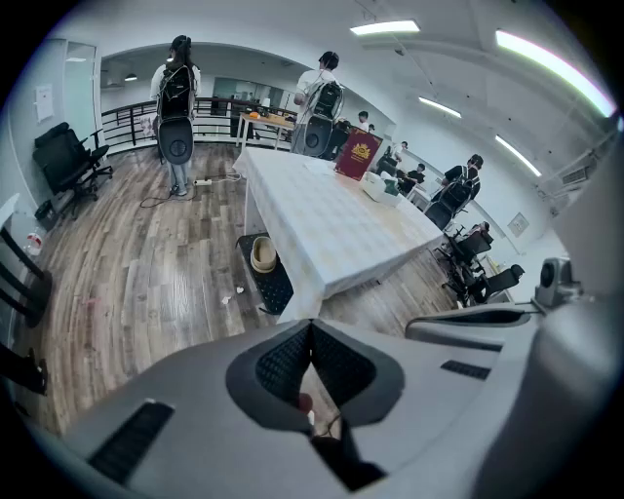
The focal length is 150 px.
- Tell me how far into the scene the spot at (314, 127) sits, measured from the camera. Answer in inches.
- 45.5 in
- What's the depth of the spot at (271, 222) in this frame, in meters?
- 0.388 m
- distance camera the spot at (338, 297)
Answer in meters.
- 1.034 m
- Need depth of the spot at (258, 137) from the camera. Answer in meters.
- 3.239 m
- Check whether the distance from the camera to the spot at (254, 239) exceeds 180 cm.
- no
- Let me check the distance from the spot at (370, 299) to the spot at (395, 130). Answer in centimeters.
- 522.9 cm
